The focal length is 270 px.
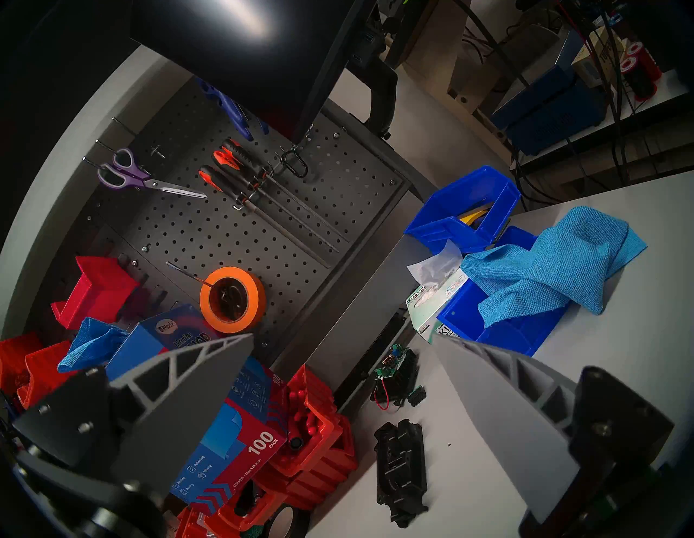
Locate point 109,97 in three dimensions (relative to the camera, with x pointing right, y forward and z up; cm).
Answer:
(-61.6, 54.6, 44.9)

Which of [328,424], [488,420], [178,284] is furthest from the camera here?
[178,284]

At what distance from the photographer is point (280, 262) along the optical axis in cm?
51.7

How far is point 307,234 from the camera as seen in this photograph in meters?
0.52

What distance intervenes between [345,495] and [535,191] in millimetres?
797

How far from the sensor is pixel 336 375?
0.50m

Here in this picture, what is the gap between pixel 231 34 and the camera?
261 mm

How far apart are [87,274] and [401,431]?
524mm

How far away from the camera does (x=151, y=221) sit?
19.17 inches

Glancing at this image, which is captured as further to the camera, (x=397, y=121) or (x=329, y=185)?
(x=397, y=121)

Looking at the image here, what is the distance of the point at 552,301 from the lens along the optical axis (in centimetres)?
24.7

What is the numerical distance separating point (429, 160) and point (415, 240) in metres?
0.31

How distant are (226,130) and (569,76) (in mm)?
661

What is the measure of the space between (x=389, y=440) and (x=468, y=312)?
0.21 m

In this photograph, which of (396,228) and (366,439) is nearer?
(366,439)

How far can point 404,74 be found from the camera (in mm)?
682

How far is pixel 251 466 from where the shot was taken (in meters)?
0.31

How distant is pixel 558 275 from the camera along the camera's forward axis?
236mm

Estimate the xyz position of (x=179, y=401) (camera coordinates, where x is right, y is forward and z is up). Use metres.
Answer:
(-0.044, 0.065, -0.037)

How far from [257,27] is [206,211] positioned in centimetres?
34.4

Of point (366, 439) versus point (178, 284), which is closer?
point (366, 439)

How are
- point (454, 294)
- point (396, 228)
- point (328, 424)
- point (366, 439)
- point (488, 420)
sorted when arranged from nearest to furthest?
point (488, 420) → point (328, 424) → point (454, 294) → point (366, 439) → point (396, 228)

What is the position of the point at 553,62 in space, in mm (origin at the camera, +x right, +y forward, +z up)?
(395, 378, 382)
